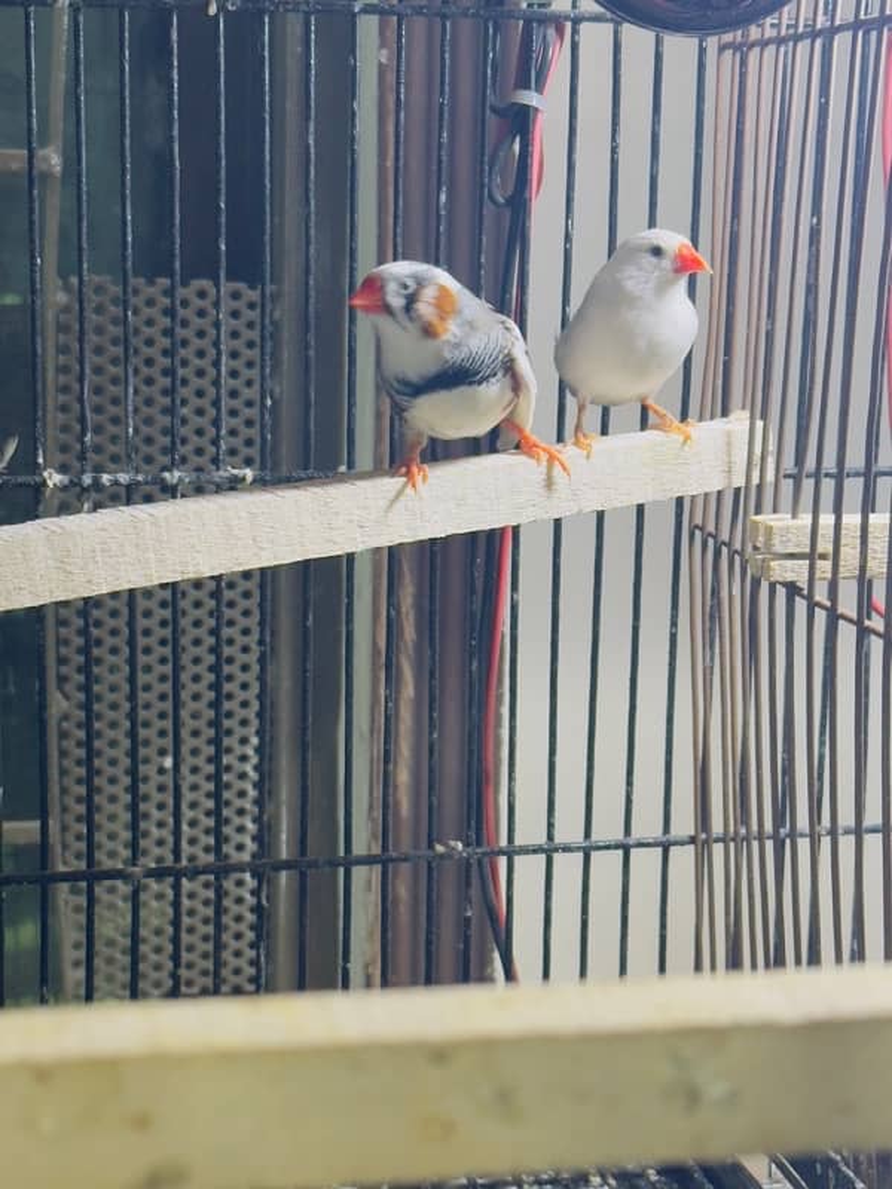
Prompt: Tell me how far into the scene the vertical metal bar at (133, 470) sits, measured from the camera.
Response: 91cm

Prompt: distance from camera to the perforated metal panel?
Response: 110cm

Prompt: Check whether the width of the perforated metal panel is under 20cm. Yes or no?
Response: yes

